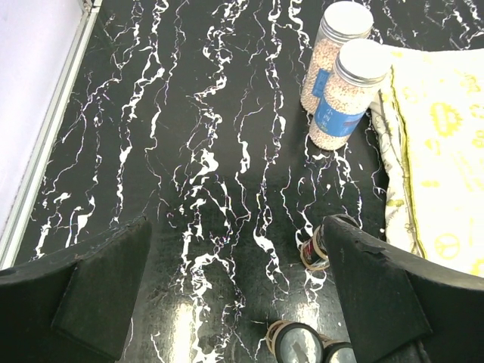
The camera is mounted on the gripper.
Relative to the gripper, is the cream patterned cloth near [427, 111] on the left?
a: Yes b: No
b

How far does the cream patterned cloth near [427, 111] lie from the point of view of this shot?
a: 0.251 m b: 0.146 m c: 0.432 m d: 0.085 m
c

